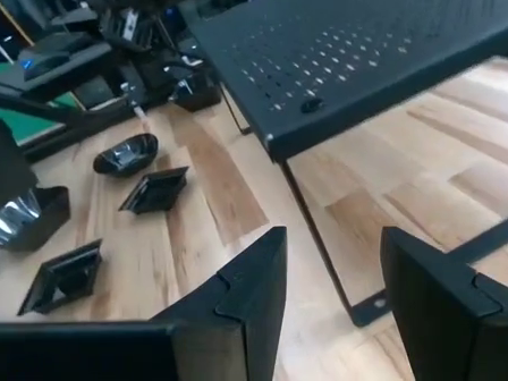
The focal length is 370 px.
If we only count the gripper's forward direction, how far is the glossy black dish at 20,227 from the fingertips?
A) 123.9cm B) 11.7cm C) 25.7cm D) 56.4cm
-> C) 25.7cm
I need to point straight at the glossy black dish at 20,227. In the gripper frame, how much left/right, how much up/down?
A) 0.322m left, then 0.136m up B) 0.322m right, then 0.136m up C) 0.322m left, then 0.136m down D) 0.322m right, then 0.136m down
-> C) 0.322m left, then 0.136m down
